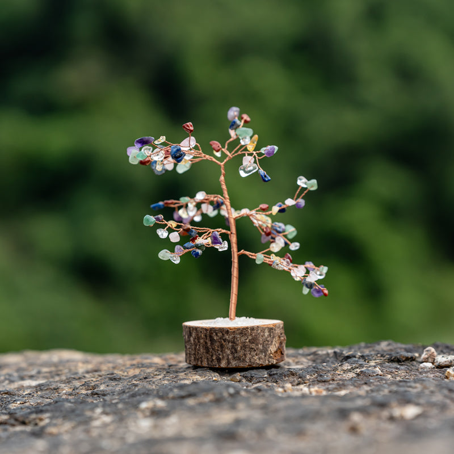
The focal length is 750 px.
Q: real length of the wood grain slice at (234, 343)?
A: 54 millimeters.
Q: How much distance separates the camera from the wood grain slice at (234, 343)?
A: 398 millimeters.
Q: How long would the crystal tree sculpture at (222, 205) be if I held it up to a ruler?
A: 137 millimeters.
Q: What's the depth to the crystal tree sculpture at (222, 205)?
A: 449 millimeters.
